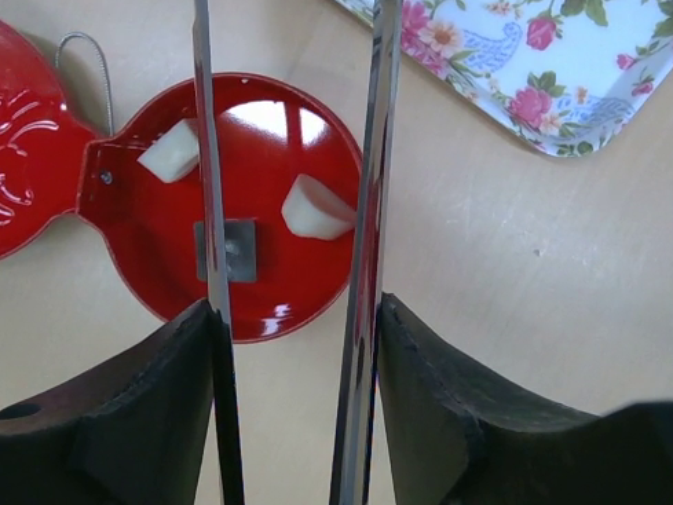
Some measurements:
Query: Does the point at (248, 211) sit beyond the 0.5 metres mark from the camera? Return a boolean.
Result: false
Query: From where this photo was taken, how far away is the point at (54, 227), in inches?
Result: approx. 10.0 inches
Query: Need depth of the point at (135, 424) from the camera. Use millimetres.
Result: approx. 79 millimetres
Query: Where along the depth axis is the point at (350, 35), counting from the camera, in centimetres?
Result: approx. 23.6 centimetres
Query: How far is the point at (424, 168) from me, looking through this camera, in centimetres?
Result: approx. 24.3 centimetres
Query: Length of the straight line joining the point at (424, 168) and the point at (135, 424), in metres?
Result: approx. 0.188 metres
